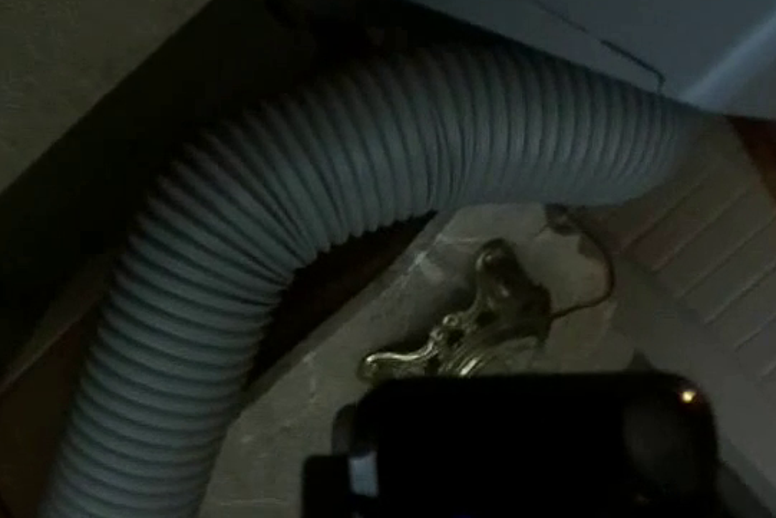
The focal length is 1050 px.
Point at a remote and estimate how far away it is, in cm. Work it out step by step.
Location: (525, 452)
Edge pixels: (345, 464), (716, 454)
Size in the image = √((716 − 345)² + (464 − 454)²) = 371 px
Real size ≈ 5.3 cm
Depth = focal length × real size / size in the image = 1050 × 5.3 / 371 = 15.0 cm
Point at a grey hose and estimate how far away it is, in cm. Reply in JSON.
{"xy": [197, 302], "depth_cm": 74.8}
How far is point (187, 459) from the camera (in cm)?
80.1
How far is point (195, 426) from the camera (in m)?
0.791
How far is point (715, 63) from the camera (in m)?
0.554
